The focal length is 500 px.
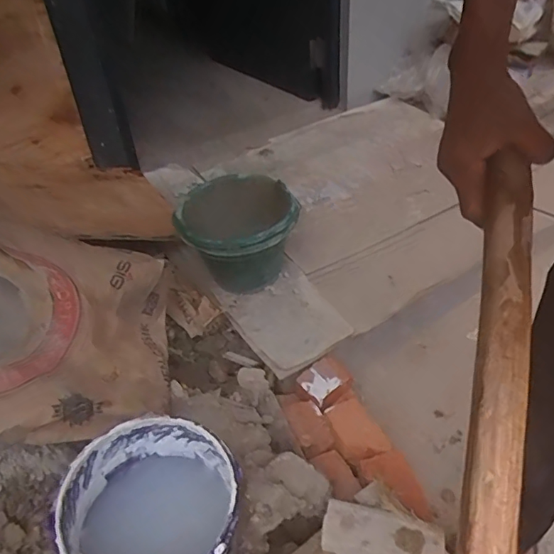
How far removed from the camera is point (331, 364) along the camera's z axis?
103.5cm

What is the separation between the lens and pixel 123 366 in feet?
2.60

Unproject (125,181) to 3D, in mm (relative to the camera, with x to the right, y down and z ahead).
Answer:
(-453, -285, 1491)

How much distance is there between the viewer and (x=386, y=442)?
90.7cm

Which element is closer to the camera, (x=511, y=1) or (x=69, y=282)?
(x=511, y=1)

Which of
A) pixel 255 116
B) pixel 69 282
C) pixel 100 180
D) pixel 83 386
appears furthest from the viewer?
pixel 255 116

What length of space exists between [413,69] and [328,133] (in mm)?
445

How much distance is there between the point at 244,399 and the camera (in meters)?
0.95

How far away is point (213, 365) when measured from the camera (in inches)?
39.66

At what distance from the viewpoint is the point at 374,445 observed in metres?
0.91

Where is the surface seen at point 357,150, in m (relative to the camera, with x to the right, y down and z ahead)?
(0.267, -0.420, 1.655)

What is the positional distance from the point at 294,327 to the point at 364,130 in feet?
3.07

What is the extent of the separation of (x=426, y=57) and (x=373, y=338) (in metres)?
1.11

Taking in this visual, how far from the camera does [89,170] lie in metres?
1.43

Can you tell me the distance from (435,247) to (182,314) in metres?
0.64

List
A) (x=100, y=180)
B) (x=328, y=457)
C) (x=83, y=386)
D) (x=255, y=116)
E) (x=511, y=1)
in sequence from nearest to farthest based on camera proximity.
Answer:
1. (x=511, y=1)
2. (x=83, y=386)
3. (x=328, y=457)
4. (x=100, y=180)
5. (x=255, y=116)

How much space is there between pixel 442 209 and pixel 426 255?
0.606 ft

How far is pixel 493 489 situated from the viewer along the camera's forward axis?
334mm

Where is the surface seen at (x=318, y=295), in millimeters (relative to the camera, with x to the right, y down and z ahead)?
(97, 42, 1172)

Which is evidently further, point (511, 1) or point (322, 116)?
point (322, 116)

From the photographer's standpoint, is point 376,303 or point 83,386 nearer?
point 83,386

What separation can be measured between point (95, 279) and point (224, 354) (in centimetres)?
32.6

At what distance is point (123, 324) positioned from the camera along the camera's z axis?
83.4cm
